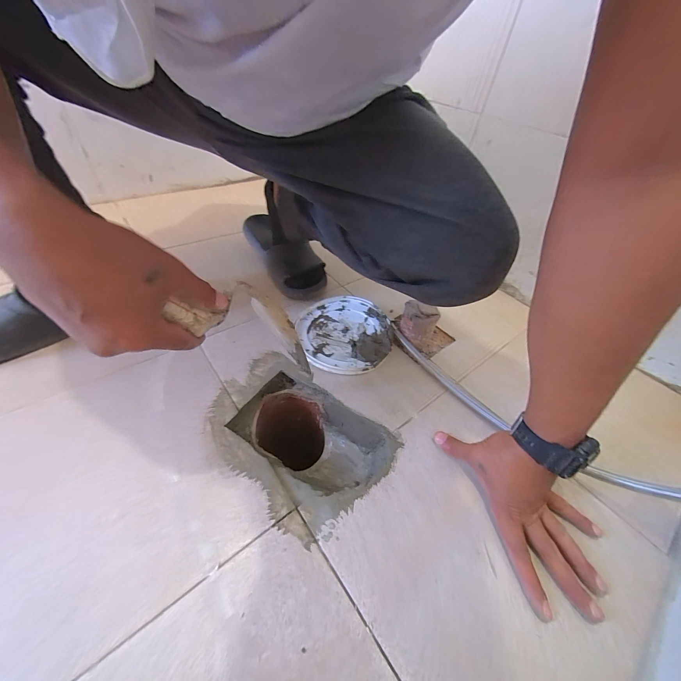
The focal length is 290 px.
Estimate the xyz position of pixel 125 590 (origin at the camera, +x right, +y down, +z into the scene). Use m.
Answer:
(-0.190, 0.221, 0.257)

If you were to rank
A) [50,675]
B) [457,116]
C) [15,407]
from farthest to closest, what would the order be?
[457,116]
[15,407]
[50,675]

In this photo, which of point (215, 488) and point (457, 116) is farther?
point (457, 116)

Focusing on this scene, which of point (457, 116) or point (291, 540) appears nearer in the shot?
point (291, 540)

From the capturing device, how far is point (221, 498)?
0.32 metres

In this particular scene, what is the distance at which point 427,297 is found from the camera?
1.151 ft

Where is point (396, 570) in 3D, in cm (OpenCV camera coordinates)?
(5.5, 22.5, 28.5)

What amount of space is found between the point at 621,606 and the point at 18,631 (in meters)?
0.54

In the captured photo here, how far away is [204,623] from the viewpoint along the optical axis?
0.810 feet

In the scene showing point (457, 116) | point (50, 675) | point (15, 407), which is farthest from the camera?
point (457, 116)

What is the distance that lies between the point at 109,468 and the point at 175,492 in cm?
8.1

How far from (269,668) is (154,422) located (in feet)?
0.89

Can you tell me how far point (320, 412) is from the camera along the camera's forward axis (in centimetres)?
44.3

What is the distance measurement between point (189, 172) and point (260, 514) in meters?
0.94

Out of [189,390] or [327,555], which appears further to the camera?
[189,390]

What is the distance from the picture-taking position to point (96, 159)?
686 mm

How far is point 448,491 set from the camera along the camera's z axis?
341 mm

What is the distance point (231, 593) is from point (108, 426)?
24.3 centimetres

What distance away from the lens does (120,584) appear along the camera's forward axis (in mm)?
258

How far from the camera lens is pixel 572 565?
292mm

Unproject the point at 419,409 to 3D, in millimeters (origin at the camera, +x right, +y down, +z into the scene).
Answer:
(114, 100, 421)

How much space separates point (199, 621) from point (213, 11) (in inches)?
17.71

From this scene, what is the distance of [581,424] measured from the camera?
262mm
